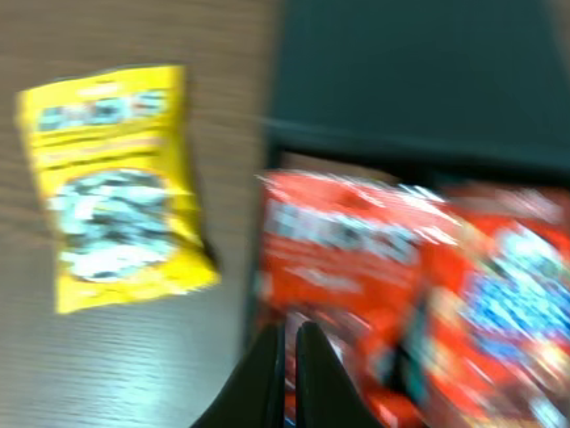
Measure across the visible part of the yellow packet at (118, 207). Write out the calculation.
Actual size ≈ 16.4 cm
Edges: (97, 75), (134, 300)
Size in pixels = √((134 − 97)² + (300 − 75)²) = 228 px
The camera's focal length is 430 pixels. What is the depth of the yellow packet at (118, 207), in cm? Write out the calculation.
Distance from the camera = focal length × actual size / size in pixels = 430 × 16.4 / 228 = 30.9 cm
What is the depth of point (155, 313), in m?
0.31
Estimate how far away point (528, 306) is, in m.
0.23
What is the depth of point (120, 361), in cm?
30.9
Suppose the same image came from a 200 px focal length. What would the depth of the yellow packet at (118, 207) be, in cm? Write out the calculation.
Distance from the camera = focal length × actual size / size in pixels = 200 × 16.4 / 228 = 14.4 cm
